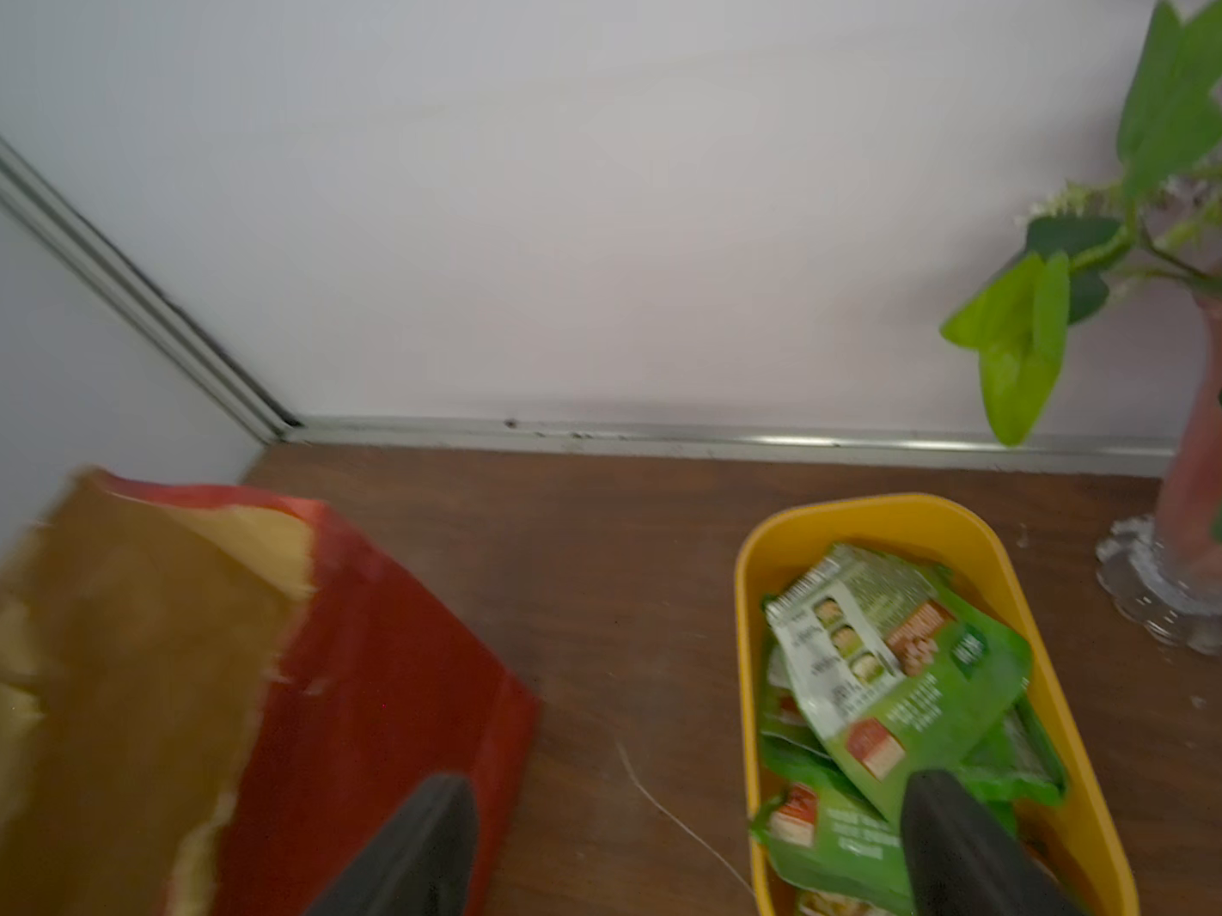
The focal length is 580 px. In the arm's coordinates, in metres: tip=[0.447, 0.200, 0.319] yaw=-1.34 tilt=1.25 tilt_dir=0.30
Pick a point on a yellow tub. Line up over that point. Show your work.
Yellow tub: pixel (913, 525)
Where the gripper would land: below the picture
Error right in the picture ≈ 0.120 m
Error up in the picture ≈ 0.210 m
Picture right, in the arm's axes = (cos(yaw), sin(yaw)) = (cos(-1.34), sin(-1.34)) = (0.229, -0.973)
Picture up, in the arm's axes = (-sin(yaw), cos(yaw)) = (0.973, 0.229)
Move = error right × picture right + error up × picture up = 0.120 × (0.229, -0.973) + 0.210 × (0.973, 0.229) = (0.232, -0.069) m
New position = tip + move = (0.447, 0.200) + (0.232, -0.069) = (0.679, 0.131) m
Length of the move = √(0.232² + (-0.069)²) = 0.242 m
Lined up already (within 0.02 m)? 0.242 ≥ 0.02, so no
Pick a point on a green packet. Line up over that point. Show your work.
Green packet: pixel (908, 668)
Where the gripper would land: below the picture
Error right in the picture ≈ 0.088 m
Error up in the picture ≈ 0.113 m
Picture right, in the arm's axes = (cos(yaw), sin(yaw)) = (cos(-1.34), sin(-1.34)) = (0.229, -0.973)
Picture up, in the arm's axes = (-sin(yaw), cos(yaw)) = (0.973, 0.229)
Move = error right × picture right + error up × picture up = 0.088 × (0.229, -0.973) + 0.113 × (0.973, 0.229) = (0.130, -0.060) m
New position = tip + move = (0.447, 0.200) + (0.130, -0.060) = (0.577, 0.140) m
Length of the move = √(0.130² + (-0.060)²) = 0.143 m
Lined up already (within 0.02 m)? 0.143 ≥ 0.02, so no
